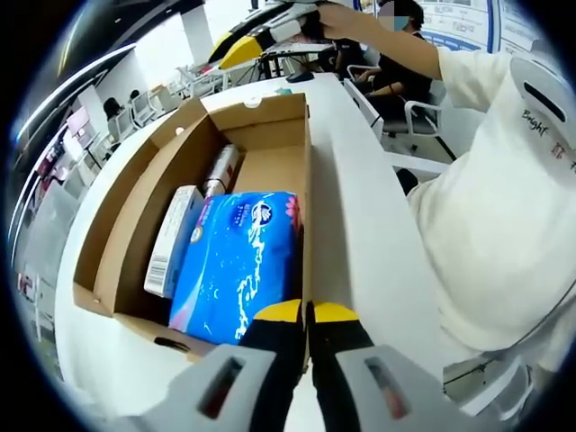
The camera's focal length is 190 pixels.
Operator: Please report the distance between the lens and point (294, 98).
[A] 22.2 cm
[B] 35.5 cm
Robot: A
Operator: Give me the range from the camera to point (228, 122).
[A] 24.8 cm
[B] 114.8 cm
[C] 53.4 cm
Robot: A
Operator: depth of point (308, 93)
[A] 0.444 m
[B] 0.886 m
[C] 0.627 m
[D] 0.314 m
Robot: A
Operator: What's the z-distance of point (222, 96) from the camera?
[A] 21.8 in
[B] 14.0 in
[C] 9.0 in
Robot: A
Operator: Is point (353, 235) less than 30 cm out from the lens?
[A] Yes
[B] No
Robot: A
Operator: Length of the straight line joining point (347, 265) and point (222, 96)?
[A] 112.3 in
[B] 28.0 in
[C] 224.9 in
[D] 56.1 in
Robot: B
